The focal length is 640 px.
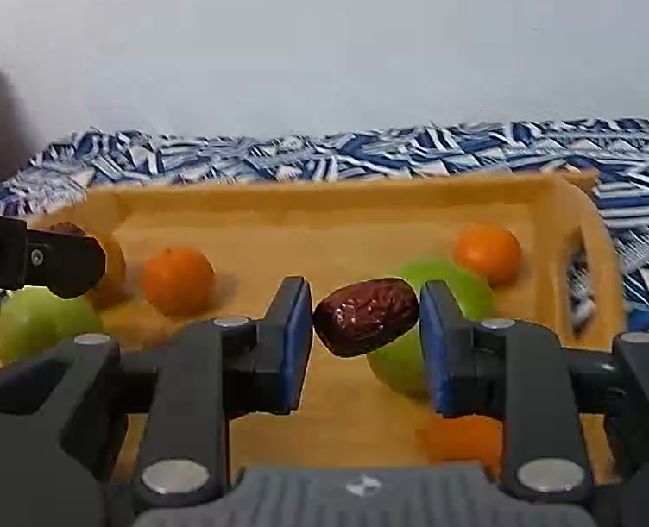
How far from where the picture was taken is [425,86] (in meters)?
0.65

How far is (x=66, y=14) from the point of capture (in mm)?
697

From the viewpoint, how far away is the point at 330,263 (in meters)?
0.38

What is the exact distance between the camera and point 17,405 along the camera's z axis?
0.08 m

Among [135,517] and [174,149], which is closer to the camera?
[135,517]

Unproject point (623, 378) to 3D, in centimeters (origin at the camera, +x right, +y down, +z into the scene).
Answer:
(4.2, 1.8, 8.4)

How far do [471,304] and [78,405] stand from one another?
0.19 m

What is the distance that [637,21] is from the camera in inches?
21.92

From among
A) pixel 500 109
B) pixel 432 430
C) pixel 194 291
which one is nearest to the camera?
pixel 432 430

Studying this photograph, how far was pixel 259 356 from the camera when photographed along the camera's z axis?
0.10 meters

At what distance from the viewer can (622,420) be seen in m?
0.08

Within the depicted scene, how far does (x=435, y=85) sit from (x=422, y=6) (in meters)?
0.09

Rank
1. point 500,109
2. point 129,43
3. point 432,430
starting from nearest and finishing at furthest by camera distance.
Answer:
1. point 432,430
2. point 500,109
3. point 129,43

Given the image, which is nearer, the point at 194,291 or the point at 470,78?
the point at 194,291

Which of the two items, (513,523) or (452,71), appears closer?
(513,523)

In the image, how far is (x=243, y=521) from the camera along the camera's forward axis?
2.23 inches

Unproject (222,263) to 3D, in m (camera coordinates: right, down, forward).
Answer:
(-0.064, 0.001, 0.401)

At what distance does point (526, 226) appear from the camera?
1.244 feet

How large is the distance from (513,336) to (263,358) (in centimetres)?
3.9

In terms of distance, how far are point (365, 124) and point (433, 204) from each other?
11.49 inches

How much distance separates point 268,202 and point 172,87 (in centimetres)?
34.1

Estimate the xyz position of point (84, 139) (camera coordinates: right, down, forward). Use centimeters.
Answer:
(-30.5, -14.6, 76.2)
